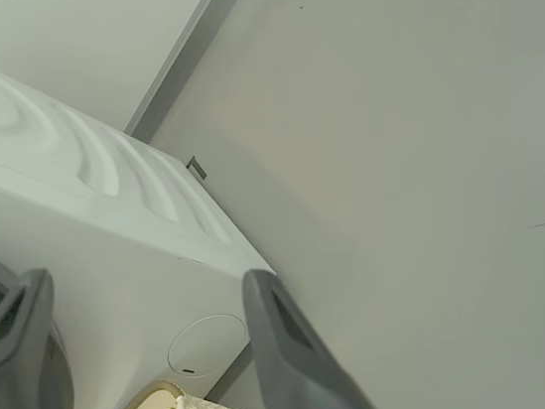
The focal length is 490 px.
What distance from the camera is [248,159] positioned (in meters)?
0.82

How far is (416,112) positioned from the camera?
2.034ft

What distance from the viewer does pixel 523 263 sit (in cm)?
47.0

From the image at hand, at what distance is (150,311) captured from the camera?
0.51 metres

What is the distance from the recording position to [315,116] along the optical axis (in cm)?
74.0

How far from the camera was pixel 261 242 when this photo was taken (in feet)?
2.35

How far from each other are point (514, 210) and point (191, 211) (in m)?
0.35

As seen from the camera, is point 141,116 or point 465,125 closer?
point 465,125

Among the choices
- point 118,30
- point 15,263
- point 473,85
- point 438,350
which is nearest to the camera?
point 15,263

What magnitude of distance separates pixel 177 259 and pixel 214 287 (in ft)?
0.21

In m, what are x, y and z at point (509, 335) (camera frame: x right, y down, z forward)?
(0.189, 0.109, 0.452)

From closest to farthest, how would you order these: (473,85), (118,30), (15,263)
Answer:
(15,263) < (473,85) < (118,30)

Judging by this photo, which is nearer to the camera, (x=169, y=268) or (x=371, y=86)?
(x=169, y=268)

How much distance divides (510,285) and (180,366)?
0.34 m

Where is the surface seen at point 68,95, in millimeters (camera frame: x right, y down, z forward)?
(-398, -223, 934)

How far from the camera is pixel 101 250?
1.482 feet

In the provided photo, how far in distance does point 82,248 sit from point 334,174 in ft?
1.15

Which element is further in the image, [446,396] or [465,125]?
[465,125]

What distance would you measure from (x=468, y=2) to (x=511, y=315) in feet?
1.16

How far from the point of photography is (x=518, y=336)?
44.6 cm

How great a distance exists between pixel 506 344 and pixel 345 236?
21.4 cm

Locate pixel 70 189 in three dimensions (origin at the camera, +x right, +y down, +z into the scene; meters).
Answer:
(-0.204, -0.020, 0.476)

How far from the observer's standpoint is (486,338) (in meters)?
0.46
